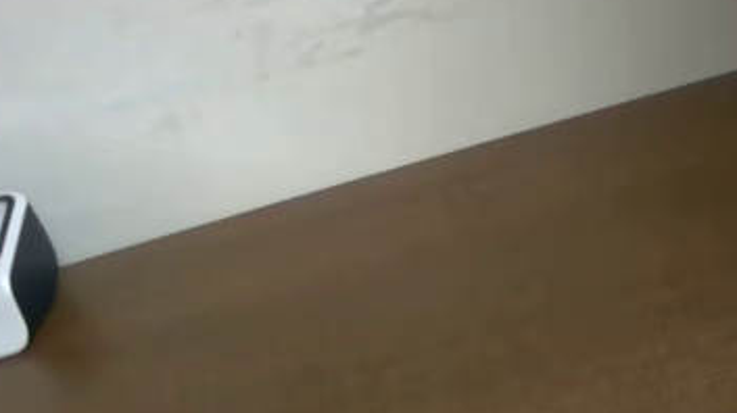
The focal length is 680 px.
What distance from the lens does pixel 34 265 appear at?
53.9 cm

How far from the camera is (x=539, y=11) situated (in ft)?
1.961

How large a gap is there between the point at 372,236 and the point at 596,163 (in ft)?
0.625

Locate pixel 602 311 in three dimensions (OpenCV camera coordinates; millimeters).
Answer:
(133, 60, 383)

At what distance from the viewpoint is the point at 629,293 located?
1.288ft

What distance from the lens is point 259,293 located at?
1.626 feet

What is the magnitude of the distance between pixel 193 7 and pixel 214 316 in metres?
0.254

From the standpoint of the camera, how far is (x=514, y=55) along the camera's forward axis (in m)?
0.612

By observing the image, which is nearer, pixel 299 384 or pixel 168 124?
pixel 299 384

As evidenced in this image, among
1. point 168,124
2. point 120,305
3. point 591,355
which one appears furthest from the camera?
point 168,124

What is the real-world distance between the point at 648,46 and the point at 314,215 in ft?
1.120

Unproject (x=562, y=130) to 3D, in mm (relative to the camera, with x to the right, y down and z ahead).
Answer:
(177, -69, 622)

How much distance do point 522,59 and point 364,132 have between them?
0.156m

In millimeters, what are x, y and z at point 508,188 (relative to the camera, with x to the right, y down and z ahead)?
(112, -14, 547)

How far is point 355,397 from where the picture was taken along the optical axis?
369 mm

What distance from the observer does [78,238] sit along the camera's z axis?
62.9cm

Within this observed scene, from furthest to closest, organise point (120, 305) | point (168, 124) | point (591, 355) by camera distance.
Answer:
point (168, 124), point (120, 305), point (591, 355)

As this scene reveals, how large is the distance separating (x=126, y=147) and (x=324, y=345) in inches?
11.53

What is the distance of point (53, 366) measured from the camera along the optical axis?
47.7cm

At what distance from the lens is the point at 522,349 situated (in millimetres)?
371

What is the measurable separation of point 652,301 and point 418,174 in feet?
0.895

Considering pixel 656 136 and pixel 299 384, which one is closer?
pixel 299 384

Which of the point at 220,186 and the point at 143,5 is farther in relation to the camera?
the point at 220,186
